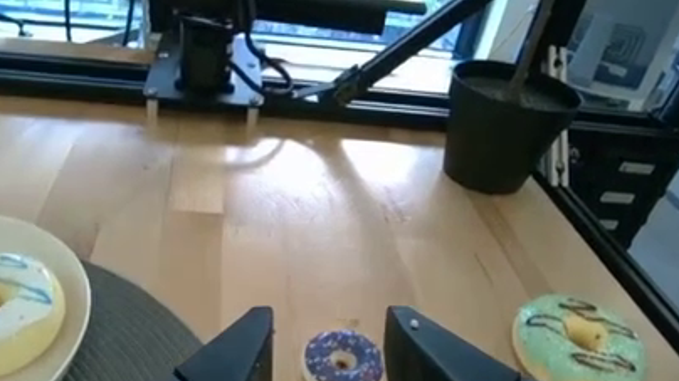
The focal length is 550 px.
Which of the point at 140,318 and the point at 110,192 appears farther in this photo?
the point at 110,192

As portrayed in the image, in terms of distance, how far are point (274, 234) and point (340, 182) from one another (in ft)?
0.36

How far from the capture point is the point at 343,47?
897mm

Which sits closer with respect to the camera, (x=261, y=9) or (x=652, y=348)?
(x=652, y=348)

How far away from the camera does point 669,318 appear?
1.357 feet

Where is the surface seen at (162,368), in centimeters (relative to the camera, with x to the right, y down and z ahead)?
(-10.2, 10.3, 29.8)

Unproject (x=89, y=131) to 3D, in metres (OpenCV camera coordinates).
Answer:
(-0.240, -0.057, 0.505)

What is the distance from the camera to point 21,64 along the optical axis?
561mm

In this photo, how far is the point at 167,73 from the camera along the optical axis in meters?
0.58

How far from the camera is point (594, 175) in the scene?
711mm

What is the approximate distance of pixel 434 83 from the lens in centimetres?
71.2

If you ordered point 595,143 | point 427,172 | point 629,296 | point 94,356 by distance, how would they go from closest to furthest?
point 94,356 < point 629,296 < point 427,172 < point 595,143

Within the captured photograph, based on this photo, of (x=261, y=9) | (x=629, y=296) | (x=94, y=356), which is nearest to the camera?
(x=94, y=356)

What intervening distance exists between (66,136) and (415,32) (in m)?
0.36

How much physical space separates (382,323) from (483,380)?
0.30 m

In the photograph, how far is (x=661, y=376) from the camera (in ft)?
1.23

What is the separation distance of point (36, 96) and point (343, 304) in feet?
1.30

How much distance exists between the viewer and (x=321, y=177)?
51.8cm

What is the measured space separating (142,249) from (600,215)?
605 millimetres

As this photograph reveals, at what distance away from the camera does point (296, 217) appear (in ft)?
1.49

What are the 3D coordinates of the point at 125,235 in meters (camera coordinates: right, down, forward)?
(-0.161, 0.034, 0.392)

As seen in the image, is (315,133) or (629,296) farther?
(315,133)

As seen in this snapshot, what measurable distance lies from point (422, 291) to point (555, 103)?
0.26 meters
